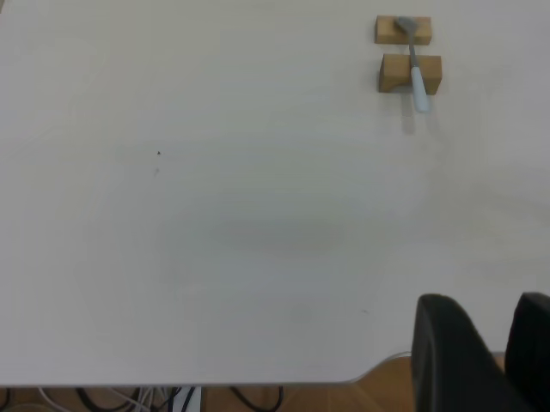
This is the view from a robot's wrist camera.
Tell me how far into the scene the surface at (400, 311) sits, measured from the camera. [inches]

19.3in

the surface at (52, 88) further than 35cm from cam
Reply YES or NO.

YES

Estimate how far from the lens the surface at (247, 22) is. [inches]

24.9in

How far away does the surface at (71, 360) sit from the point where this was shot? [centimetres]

48.0cm

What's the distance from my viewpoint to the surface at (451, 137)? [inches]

22.1in

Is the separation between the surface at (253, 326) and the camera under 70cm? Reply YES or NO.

YES

